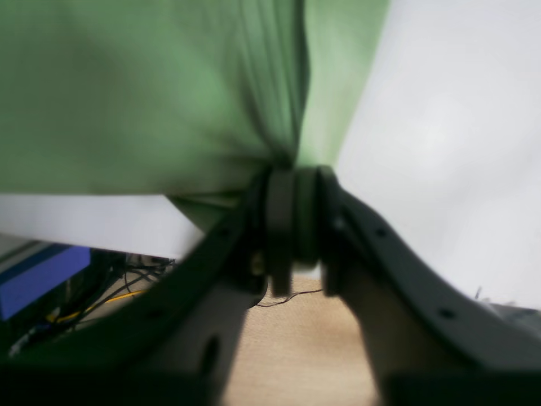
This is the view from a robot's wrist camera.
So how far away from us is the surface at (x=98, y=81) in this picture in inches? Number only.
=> 5
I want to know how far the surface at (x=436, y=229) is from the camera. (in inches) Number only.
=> 7
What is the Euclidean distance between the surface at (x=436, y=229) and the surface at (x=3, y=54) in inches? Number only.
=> 9
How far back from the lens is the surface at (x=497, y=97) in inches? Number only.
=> 6
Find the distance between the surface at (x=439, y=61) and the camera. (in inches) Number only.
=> 6
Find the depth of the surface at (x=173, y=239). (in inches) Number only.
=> 7
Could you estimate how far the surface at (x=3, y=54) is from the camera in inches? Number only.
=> 6
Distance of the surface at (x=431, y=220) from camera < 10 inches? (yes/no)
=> Yes.
